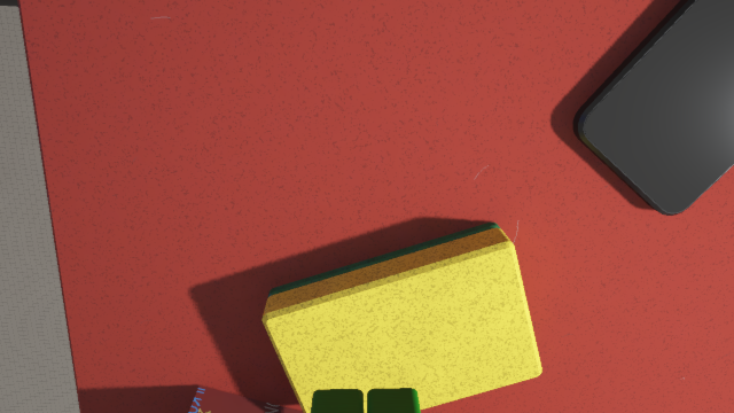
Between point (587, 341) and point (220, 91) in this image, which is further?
point (587, 341)

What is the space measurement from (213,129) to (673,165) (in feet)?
0.633

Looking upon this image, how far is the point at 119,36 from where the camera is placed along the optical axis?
0.618ft

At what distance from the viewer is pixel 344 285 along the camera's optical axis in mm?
209

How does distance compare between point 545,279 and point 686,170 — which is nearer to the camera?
point 686,170

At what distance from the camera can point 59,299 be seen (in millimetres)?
1198

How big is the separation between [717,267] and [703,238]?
0.75 inches

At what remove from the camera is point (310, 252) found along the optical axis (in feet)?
0.732

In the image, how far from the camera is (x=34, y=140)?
41.98 inches

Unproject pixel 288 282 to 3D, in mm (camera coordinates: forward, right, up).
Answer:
(228, -36, -35)

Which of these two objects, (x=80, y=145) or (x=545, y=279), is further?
(x=545, y=279)

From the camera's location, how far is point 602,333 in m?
0.246

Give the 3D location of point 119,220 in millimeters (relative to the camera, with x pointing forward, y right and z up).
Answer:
(213, -107, -6)

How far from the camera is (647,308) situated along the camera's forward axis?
0.796ft

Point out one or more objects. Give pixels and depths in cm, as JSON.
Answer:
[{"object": "sponge", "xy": [410, 321], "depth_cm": 21.0}]

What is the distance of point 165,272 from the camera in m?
0.223

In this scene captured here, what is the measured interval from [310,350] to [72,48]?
15.2cm

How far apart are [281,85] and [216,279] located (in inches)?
3.65
